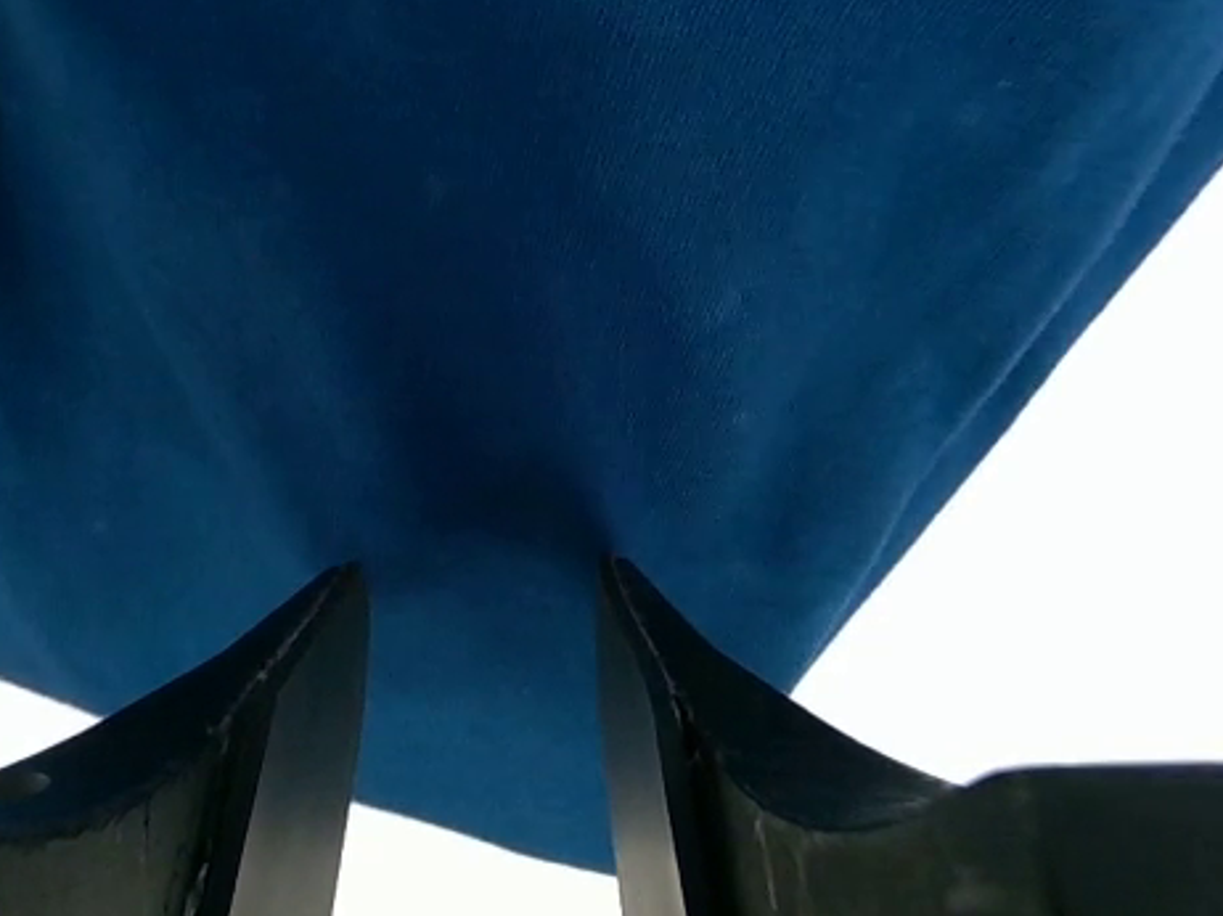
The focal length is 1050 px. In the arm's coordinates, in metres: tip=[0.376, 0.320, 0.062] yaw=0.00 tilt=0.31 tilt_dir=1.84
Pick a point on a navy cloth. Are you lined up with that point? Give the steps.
Navy cloth: pixel (202, 202)
Going straight down, the gripper lands at: (489, 524)
Gap right in the picture ≈ -0.035 m
Gap up in the picture ≈ 0.052 m
Picture right, in the arm's axes = (cos(yaw), sin(yaw)) = (cos(0.00), sin(0.00)) = (1.000, 0.000)
Picture up, in the arm's axes = (-sin(yaw), cos(yaw)) = (0.000, 1.000)
Move = gap right × picture right + gap up × picture up = -0.035 × (1.000, 0.000) + 0.052 × (0.000, 1.000) = (-0.035, 0.052) m
Goal = tip + move = (0.376, 0.320) + (-0.035, 0.052) = (0.341, 0.372) m
Length of the move = √((-0.035)² + 0.052²) = 0.063 m
Lined up (within 0.02 m)? 0.063 ≥ 0.02, so no
